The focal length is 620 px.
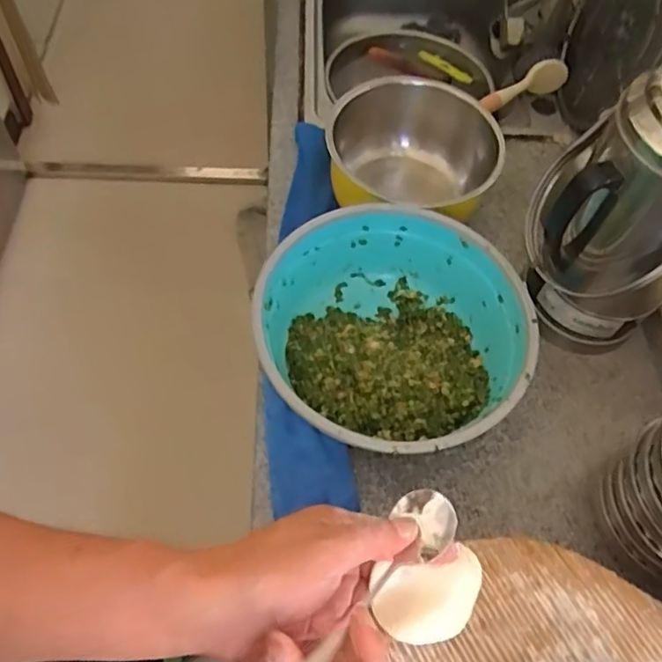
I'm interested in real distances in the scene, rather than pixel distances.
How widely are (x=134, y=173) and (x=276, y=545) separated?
167.6 centimetres

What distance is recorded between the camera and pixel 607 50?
94.3 centimetres

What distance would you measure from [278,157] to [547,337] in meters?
0.442

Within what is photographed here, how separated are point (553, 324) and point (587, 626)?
36.1cm

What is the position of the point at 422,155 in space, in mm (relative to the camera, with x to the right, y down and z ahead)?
(128, -247, 872)

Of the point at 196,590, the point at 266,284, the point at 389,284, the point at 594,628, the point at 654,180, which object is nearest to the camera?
the point at 196,590

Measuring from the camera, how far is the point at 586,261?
67.0 centimetres

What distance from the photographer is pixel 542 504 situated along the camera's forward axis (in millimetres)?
669

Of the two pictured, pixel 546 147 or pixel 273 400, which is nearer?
pixel 273 400

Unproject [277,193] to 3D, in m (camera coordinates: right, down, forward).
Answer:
(-0.074, -0.192, 0.863)

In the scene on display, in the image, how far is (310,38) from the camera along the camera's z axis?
1002 mm

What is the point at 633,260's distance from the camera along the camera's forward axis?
0.630m

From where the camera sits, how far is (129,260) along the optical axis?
182.3 cm

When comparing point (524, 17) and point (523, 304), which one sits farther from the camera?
point (524, 17)

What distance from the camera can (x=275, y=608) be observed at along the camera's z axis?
333 millimetres

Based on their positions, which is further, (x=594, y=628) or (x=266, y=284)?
(x=266, y=284)

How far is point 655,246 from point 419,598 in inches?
16.69

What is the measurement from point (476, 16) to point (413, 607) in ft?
4.020

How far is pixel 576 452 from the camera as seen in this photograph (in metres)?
0.695

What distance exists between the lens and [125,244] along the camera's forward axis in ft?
5.952

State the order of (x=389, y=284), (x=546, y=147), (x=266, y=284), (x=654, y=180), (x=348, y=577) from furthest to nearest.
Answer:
(x=546, y=147) > (x=389, y=284) > (x=266, y=284) > (x=654, y=180) > (x=348, y=577)

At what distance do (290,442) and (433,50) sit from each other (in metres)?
0.873

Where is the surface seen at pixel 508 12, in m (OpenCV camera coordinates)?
(0.272, -0.489, 0.954)
